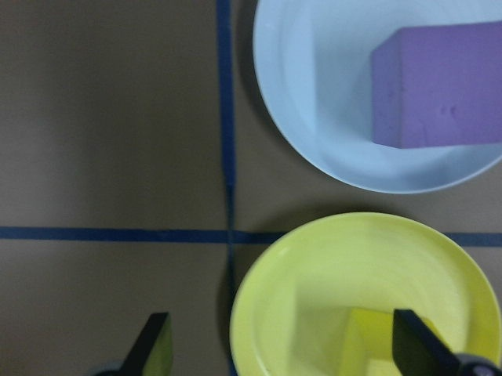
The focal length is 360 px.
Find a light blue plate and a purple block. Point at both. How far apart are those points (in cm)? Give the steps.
Light blue plate: pixel (314, 102), depth ~ 24.9 cm
Purple block: pixel (439, 85), depth ~ 18.5 cm
Difference in the image plane ~ 5.4 cm
Depth difference = 24.9 - 18.5 = 6.4 cm
Distance = sqrt(difference in the image plane**2 + depth difference**2) = sqrt(5.4**2 + 6.4**2) = 8.4 cm
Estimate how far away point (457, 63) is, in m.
0.182
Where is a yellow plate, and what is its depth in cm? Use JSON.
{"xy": [314, 265], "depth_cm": 26.5}
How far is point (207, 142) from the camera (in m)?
0.262
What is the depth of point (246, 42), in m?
0.249
